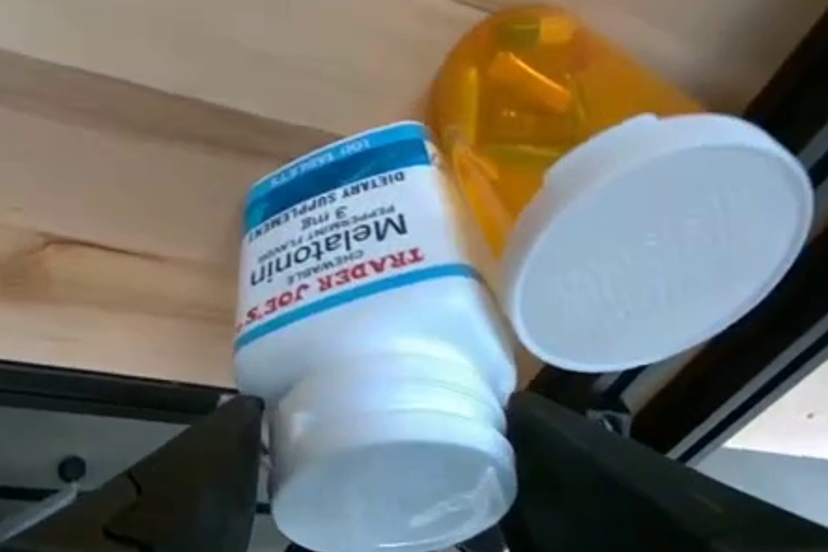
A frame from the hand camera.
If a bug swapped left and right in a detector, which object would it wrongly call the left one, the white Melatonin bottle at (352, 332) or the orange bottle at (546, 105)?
the orange bottle

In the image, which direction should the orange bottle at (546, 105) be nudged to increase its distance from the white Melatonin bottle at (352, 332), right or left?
right

